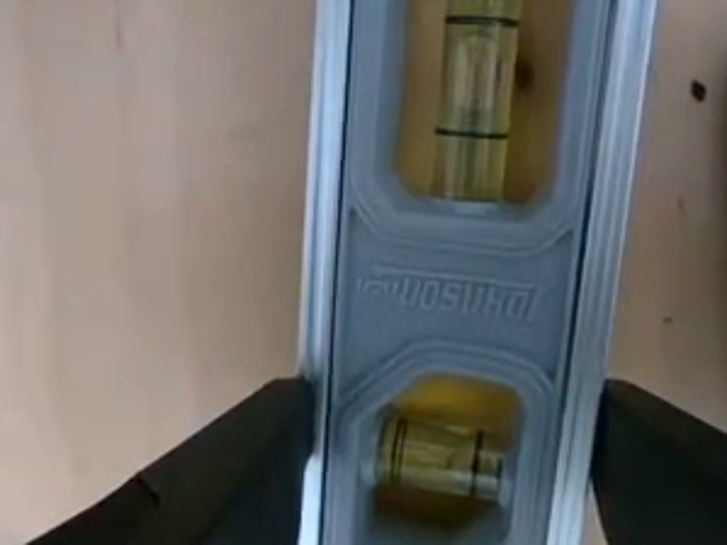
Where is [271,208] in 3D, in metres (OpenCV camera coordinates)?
(-0.013, -0.009, 0.108)

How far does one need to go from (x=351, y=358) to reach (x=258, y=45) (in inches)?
1.67

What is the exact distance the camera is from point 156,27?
0.103 metres

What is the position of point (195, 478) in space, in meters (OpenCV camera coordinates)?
(-0.016, 0.019, 0.074)

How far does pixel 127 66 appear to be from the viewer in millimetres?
105

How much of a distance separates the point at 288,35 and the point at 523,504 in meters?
0.069

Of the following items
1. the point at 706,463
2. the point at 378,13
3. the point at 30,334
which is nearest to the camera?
the point at 706,463

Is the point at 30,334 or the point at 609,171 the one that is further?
the point at 30,334

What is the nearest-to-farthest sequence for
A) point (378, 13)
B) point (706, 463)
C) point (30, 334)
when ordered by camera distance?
point (706, 463) < point (378, 13) < point (30, 334)

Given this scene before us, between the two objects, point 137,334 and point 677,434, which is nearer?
point 677,434

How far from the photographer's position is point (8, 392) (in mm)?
120

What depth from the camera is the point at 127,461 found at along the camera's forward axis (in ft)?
0.396

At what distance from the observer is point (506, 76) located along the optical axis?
0.314 ft

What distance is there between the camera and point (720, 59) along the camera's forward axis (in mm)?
97

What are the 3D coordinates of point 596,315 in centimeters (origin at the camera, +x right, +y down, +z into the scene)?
(2.9, 0.5, 9.7)

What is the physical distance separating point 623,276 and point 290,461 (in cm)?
5.1

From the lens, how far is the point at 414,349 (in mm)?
102

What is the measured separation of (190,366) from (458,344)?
4.0 centimetres

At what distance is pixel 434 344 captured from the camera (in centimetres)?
10.2

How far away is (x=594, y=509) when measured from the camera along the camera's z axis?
115mm

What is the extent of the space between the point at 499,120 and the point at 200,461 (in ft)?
0.174

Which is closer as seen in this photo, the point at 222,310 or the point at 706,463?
the point at 706,463
